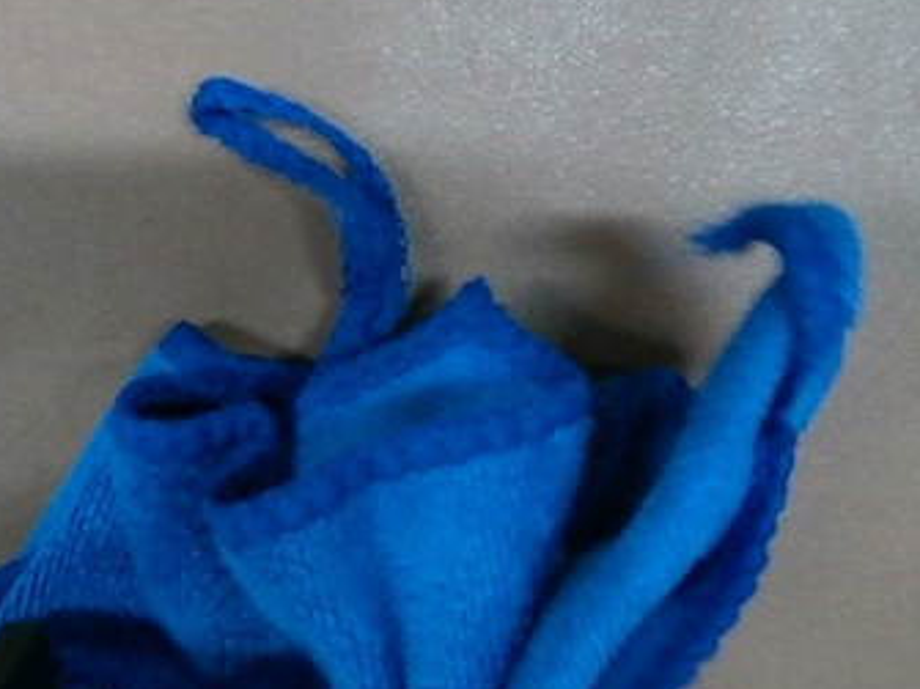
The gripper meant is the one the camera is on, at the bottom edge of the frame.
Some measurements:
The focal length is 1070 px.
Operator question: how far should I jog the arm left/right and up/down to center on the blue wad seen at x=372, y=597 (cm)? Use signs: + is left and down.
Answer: [-1.1, -2.8]
